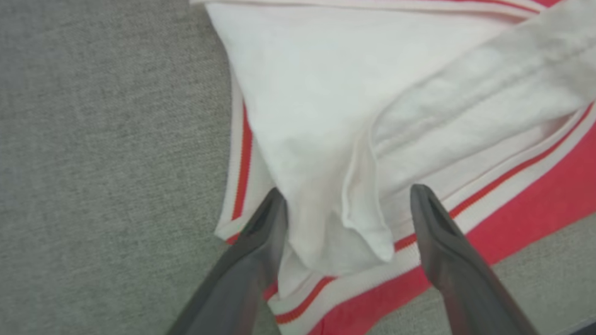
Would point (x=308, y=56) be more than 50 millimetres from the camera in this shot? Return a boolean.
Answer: true
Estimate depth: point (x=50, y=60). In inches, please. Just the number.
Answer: 4.9
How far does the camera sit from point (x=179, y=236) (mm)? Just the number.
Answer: 120
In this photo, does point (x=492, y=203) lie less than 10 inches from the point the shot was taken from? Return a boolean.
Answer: true
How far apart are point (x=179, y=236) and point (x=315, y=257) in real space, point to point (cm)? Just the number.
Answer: 5.4
